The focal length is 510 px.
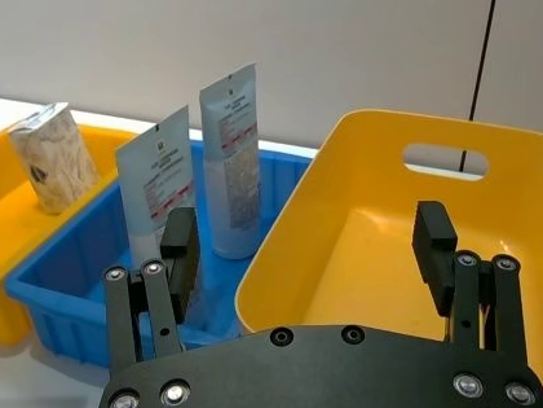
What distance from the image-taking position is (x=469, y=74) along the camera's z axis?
1.774 feet

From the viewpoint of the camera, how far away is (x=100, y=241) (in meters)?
0.437

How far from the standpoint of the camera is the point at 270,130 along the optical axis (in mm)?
668

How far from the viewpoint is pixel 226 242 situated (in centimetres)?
44.5

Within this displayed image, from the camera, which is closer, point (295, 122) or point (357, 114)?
point (357, 114)

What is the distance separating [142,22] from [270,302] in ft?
1.488

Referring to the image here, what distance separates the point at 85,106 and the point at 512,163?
59.0 centimetres

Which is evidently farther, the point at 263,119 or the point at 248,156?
the point at 263,119

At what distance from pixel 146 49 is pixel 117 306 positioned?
566 mm

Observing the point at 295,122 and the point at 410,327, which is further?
the point at 295,122

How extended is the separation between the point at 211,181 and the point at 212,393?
301mm

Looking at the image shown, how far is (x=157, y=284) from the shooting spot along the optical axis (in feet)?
0.508

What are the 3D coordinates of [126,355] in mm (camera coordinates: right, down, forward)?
(-39, 40, 141)

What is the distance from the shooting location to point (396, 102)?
1.930ft

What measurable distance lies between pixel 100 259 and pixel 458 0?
427mm

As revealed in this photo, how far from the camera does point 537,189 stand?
0.396 meters

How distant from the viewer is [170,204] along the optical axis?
0.337 meters

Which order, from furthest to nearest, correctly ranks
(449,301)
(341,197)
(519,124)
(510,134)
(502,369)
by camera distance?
(519,124) > (341,197) > (510,134) > (449,301) > (502,369)

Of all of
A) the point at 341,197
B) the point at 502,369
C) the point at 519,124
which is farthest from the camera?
the point at 519,124

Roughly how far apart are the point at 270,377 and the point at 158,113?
2.089 feet

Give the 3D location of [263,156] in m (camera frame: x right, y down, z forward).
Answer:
(-0.008, -0.045, 0.469)

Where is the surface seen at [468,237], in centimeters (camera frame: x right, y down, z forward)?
(17.7, 3.0, 45.5)

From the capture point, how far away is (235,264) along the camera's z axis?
453 millimetres
